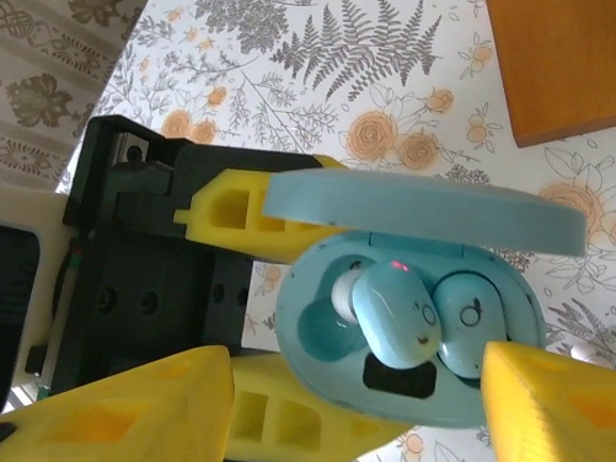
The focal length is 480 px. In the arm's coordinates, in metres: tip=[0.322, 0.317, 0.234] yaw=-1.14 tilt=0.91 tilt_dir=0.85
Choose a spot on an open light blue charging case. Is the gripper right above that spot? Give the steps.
Open light blue charging case: at (311, 336)
Where the gripper would land: (382, 367)
Gap right in the image: about -0.015 m
Gap up in the image: about 0.007 m
Image right, in the arm's axes = (cos(yaw), sin(yaw)) = (cos(-1.14), sin(-1.14)) = (0.418, -0.909)
Image up, in the arm's axes = (-sin(yaw), cos(yaw)) = (0.909, 0.418)
Move = gap right * image right + gap up * image up = -0.015 * (0.418, -0.909) + 0.007 * (0.909, 0.418) = (0.000, 0.017) m
Target = tip + move = (0.322, 0.317) + (0.000, 0.017) = (0.322, 0.334) m
Length of the move = sqrt(0.000^2 + 0.017^2) = 0.017 m
Lined up (within 0.02 m)? 0.017 < 0.02, so yes
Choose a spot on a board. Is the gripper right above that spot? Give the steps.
Board: at (606, 1)
Where the gripper would land: (382, 367)
Gap right in the image: about 0.079 m
Gap up in the image: about 0.208 m
Image right, in the arm's axes = (cos(yaw), sin(yaw)) = (cos(-1.14), sin(-1.14)) = (0.418, -0.909)
Image up, in the arm's axes = (-sin(yaw), cos(yaw)) = (0.909, 0.418)
Move = gap right * image right + gap up * image up = 0.079 * (0.418, -0.909) + 0.208 * (0.909, 0.418) = (0.222, 0.015) m
Target = tip + move = (0.322, 0.317) + (0.222, 0.015) = (0.544, 0.332) m
Length of the move = sqrt(0.222^2 + 0.015^2) = 0.223 m
Lined up (within 0.02 m)? 0.223 >= 0.02, so no
